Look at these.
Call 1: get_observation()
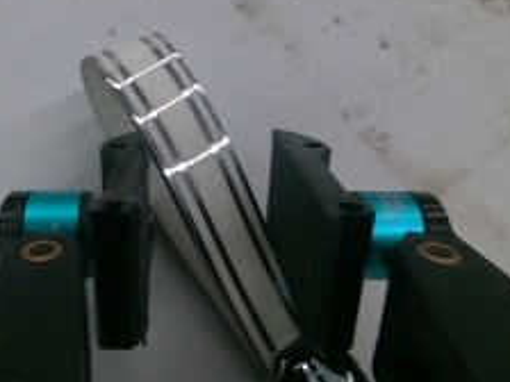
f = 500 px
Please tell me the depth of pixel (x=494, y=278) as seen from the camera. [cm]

7.2

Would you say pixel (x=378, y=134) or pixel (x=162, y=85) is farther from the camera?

pixel (x=378, y=134)

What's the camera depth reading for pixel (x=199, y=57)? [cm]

13.1

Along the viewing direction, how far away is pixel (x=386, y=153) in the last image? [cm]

13.0

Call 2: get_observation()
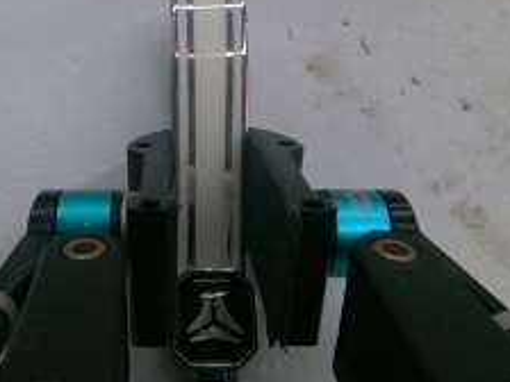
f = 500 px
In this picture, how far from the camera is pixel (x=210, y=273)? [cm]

9.3

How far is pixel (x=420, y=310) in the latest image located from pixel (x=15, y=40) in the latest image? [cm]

11.8

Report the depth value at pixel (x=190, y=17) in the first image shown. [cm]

13.7

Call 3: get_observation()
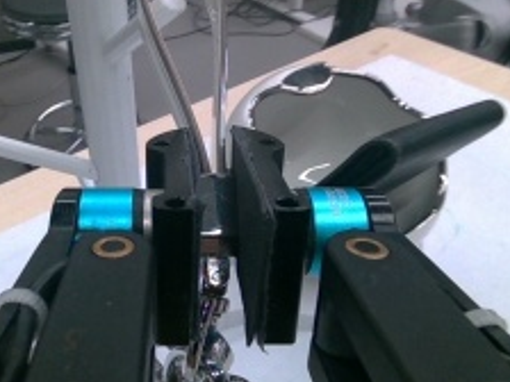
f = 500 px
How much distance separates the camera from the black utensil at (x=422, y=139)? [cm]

23.8

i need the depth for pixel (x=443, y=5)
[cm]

184.2

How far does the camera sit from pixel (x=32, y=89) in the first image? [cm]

11.8

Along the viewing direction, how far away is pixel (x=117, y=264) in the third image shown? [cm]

6.8

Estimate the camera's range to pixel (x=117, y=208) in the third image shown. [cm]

8.7

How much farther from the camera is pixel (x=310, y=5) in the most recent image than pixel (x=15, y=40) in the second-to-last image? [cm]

218.3

